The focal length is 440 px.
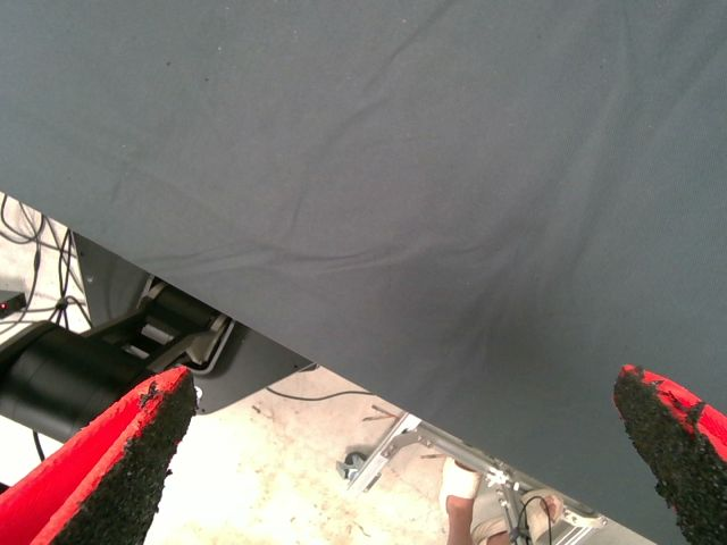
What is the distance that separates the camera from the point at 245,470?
142.2cm

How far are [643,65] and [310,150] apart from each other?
8.35 inches

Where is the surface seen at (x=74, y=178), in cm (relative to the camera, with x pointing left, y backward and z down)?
(21.1, -30.7, -6.2)

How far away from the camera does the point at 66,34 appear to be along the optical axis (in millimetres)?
275

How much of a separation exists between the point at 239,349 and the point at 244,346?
0.61 inches

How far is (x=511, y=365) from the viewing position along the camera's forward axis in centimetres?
33.5

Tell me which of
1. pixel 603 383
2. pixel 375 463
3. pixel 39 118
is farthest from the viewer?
pixel 375 463

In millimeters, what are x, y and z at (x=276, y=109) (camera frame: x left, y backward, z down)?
(61, -283, -102)

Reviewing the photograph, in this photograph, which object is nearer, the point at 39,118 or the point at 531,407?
the point at 39,118

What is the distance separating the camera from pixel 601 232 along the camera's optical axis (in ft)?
0.97

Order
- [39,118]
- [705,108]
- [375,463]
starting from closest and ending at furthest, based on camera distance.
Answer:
[705,108]
[39,118]
[375,463]

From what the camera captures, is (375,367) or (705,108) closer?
(705,108)

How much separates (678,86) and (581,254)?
117 mm

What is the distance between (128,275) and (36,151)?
0.71 m

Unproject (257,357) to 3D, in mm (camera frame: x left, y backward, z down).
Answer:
(264, -1015, 211)

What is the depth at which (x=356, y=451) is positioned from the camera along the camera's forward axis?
1409 mm

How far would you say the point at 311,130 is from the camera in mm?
286

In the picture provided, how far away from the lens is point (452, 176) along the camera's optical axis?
0.955ft

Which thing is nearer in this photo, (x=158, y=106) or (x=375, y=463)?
(x=158, y=106)

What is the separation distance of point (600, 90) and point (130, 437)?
0.30m

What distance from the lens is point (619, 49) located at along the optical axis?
0.850 ft

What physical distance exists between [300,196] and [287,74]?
0.08 metres

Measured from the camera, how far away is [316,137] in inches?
11.33
